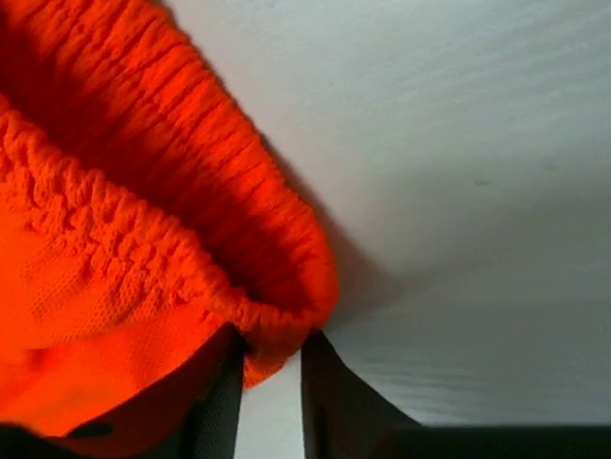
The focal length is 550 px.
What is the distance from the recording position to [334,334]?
0.14 meters

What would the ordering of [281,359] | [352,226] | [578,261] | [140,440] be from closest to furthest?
[140,440]
[578,261]
[352,226]
[281,359]

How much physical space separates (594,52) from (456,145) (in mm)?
26

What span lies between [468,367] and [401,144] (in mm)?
56

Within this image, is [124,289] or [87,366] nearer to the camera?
[124,289]

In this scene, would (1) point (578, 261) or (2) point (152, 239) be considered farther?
(2) point (152, 239)

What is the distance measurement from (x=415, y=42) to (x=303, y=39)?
0.02 metres

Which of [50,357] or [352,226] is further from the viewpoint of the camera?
[50,357]

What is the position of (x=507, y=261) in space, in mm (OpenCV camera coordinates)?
(39, 6, 106)

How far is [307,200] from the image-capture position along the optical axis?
0.403 feet

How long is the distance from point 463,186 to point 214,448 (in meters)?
0.06

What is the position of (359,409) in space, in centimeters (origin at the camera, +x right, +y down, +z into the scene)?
(0.8, 2.8, 8.4)

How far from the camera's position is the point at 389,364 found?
0.456ft

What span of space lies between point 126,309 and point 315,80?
0.295 ft

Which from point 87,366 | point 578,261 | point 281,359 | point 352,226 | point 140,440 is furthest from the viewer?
point 87,366

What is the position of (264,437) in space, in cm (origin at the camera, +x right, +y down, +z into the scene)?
(-1.5, 7.7, 19.7)

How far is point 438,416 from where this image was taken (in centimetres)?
14.0

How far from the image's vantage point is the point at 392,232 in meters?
0.12

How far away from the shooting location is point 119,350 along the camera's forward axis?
17.4 cm

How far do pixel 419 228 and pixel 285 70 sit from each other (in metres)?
0.04

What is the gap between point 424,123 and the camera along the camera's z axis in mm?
99

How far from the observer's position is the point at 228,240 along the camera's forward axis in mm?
134

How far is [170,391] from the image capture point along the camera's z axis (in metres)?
0.09
